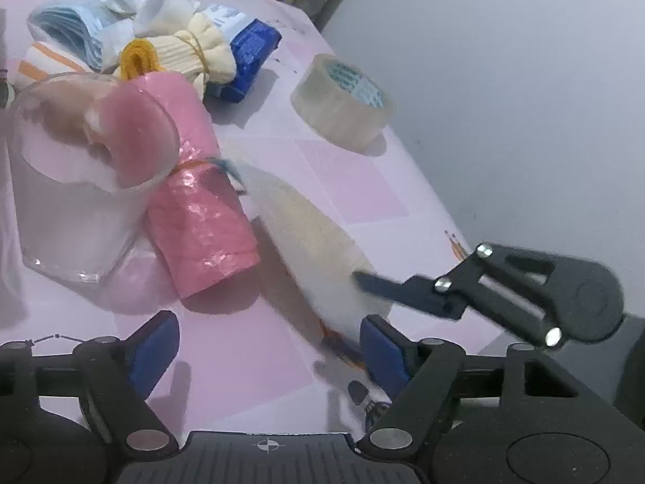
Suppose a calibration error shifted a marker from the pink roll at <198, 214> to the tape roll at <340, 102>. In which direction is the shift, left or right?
right
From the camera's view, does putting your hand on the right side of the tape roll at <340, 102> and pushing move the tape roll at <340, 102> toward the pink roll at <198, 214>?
yes
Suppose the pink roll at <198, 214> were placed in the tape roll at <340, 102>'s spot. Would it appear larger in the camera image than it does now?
no
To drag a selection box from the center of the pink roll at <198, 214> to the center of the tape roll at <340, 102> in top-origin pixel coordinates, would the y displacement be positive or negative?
negative
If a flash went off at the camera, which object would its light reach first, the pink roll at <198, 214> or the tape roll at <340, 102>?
the pink roll
